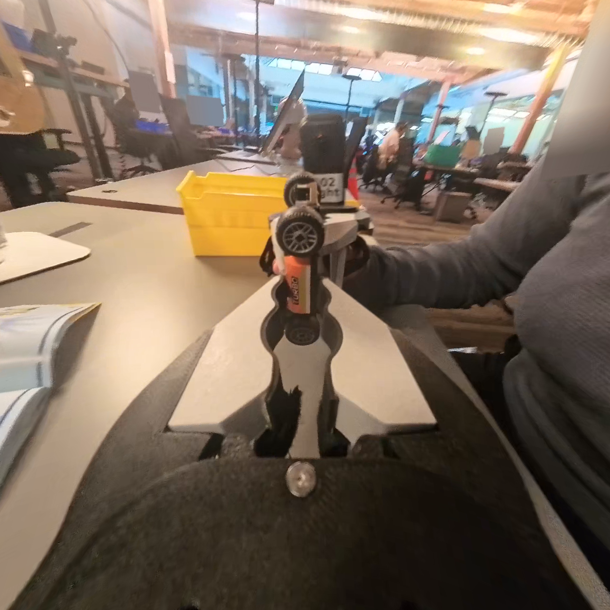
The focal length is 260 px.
Distance of the point at (190, 20) from the lens? Answer: approximately 448.1 cm
What's the z-distance of the point at (495, 252) from the camera? Answer: approximately 33.1 cm
What distance is the point at (72, 303) from the camera at? Answer: approximately 28.5 cm
How far from the camera would you say the point at (505, 32) is? Answer: approximately 414.0 cm
